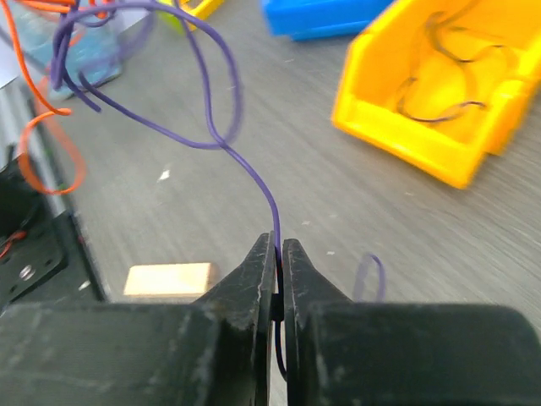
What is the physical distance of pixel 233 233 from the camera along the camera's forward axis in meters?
0.32

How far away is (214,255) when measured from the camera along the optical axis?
1.036 feet

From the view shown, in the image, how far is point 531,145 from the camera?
273mm

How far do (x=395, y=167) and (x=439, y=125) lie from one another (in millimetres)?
55

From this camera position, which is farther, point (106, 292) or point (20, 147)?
point (20, 147)

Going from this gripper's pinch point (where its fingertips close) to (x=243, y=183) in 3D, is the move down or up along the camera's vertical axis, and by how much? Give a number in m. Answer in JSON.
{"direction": "up", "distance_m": 0.036}

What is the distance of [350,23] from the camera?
37.4 cm

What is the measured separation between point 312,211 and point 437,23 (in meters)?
0.21

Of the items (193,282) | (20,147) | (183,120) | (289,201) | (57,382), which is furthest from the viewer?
(20,147)

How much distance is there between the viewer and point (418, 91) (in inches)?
13.04

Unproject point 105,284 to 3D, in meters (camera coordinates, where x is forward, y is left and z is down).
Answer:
(0.337, 0.150, 0.074)

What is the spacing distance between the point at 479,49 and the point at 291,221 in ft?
0.79

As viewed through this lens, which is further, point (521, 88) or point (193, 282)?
point (193, 282)

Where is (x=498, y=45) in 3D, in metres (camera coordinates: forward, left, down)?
(0.327, -0.211, -0.146)

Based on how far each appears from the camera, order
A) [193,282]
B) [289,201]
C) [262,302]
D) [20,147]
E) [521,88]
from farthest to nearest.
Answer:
[20,147] > [289,201] > [193,282] > [521,88] > [262,302]

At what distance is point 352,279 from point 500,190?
0.421 feet

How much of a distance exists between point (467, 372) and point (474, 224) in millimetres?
262

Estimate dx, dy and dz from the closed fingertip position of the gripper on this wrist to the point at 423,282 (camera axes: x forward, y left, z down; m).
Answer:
(0.099, -0.103, 0.038)

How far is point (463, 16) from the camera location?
33.2 centimetres

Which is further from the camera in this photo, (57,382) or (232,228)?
(232,228)

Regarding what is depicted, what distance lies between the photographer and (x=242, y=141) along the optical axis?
0.37 m

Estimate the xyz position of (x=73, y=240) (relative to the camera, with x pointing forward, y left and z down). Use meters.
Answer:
(0.373, 0.197, 0.038)

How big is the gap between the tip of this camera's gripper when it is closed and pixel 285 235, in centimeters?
15.4

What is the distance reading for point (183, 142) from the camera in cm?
39.9

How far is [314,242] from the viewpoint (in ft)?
0.95

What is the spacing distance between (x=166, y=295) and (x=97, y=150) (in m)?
0.23

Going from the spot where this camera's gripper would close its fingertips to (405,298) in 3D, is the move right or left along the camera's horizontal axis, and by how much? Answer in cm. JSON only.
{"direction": "right", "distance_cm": 9.0}
